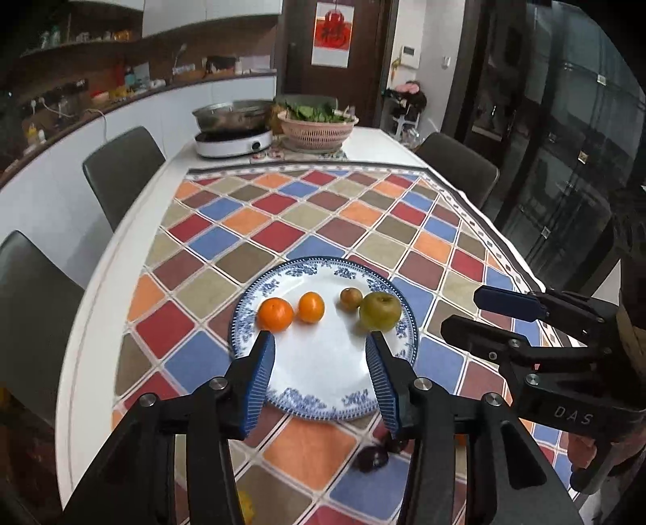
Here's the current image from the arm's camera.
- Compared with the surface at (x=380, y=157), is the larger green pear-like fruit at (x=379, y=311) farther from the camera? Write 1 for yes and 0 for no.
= 0
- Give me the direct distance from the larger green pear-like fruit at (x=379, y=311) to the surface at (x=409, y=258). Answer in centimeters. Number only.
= 16.6
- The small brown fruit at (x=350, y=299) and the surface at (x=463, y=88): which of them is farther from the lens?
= surface at (x=463, y=88)
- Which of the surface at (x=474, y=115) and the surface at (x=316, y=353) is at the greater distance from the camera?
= surface at (x=474, y=115)
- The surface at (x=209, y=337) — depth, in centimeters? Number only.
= 26.6
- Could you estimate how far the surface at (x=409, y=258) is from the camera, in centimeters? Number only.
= 38.9
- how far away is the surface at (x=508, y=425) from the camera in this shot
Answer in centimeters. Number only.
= 5.3
